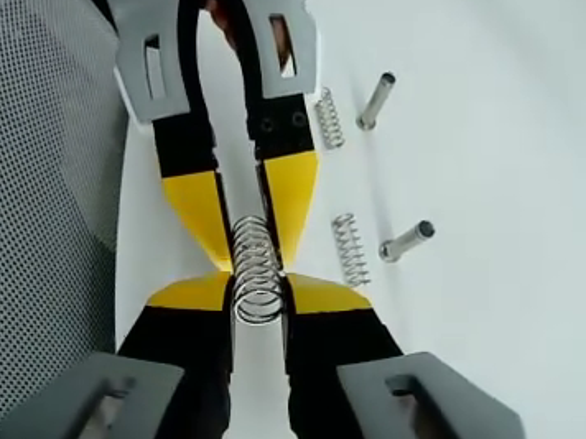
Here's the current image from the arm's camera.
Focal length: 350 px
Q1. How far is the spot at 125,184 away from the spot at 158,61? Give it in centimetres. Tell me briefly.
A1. The 3D distance between the spot at 125,184 and the spot at 158,61 comes to 15.2 centimetres.

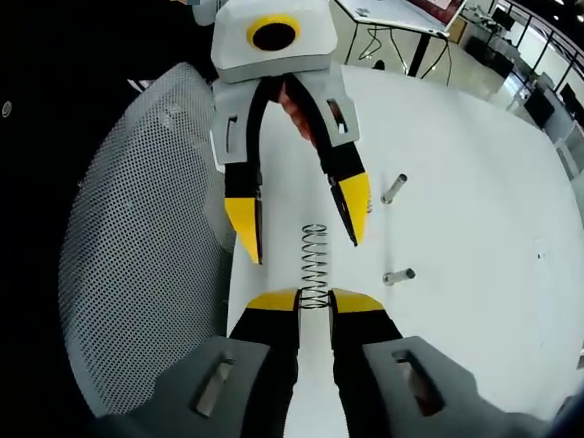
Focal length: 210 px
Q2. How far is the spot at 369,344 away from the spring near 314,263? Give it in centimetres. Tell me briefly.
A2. The 3D distance between the spot at 369,344 and the spring near 314,263 comes to 18.6 centimetres.

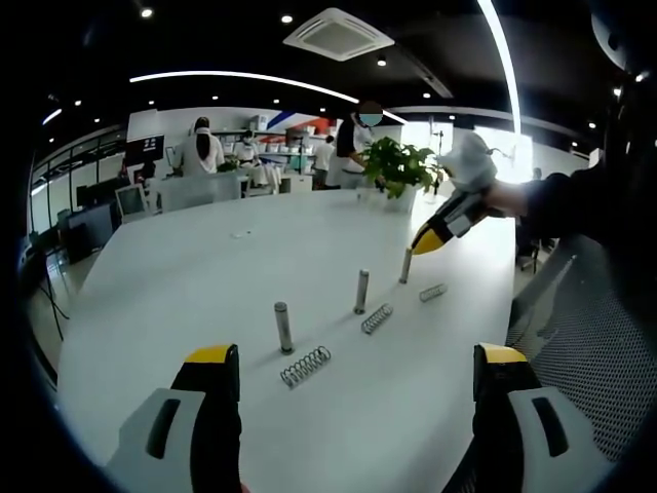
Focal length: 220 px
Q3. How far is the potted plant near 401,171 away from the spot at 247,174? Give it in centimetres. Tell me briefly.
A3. The 3D distance between the potted plant near 401,171 and the spot at 247,174 comes to 213.9 centimetres.

